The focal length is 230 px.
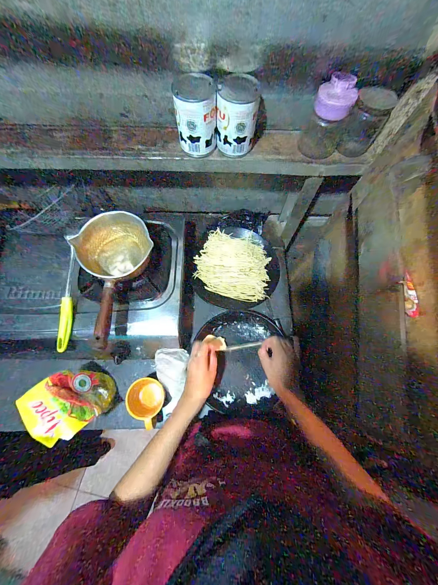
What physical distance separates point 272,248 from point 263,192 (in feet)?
0.535

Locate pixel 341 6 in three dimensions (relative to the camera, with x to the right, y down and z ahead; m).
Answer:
(0.185, -0.431, 0.341)

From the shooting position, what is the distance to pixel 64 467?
0.707m

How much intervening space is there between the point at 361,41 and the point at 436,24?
0.302 ft

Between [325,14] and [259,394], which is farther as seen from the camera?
[259,394]

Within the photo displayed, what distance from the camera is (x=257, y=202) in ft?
2.210

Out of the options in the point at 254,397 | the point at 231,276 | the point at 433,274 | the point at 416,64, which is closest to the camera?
the point at 433,274

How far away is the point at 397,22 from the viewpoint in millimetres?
337

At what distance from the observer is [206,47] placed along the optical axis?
350mm

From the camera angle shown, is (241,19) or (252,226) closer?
(241,19)

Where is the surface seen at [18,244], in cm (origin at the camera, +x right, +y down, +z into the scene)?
(-50.1, -12.1, 56.4)

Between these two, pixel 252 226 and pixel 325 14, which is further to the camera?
pixel 252 226

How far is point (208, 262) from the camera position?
0.669m

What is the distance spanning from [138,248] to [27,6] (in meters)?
0.388

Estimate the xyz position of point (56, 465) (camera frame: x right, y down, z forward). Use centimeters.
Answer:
(-49.5, 52.5, 68.7)

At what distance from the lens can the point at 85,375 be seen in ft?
1.700

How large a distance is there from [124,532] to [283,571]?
0.812ft

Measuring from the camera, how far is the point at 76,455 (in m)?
0.736

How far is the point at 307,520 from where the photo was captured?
369 mm

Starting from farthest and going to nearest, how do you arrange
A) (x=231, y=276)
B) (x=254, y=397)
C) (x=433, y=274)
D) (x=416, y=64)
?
(x=231, y=276) > (x=254, y=397) > (x=416, y=64) > (x=433, y=274)

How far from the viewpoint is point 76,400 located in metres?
0.458

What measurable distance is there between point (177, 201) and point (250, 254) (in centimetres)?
26.3

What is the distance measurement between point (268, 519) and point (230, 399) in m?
0.217
